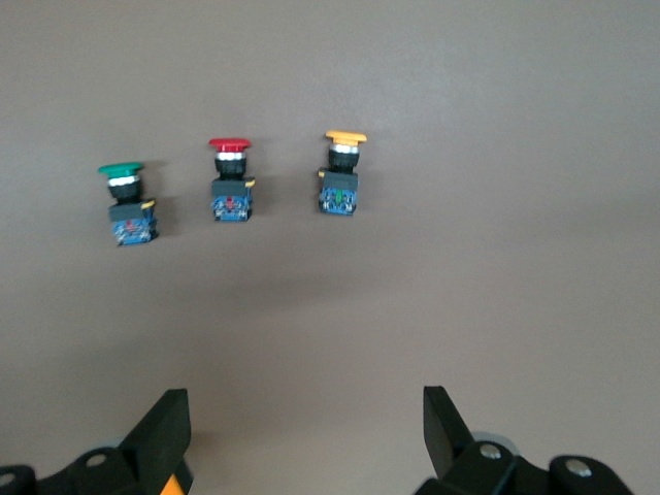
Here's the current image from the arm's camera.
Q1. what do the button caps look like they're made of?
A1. Plastic, by the look of it.

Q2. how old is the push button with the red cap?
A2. Can't tell its age from the photo.

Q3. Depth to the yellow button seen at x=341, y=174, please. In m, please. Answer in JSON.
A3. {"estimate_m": 0.382}

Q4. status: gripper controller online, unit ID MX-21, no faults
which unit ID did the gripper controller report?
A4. It reported unit ID MX-21.

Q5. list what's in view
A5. Three push buttons with green, red and yellow caps on a plain grey surface, plus two black gripper fingers at the bottom edge.

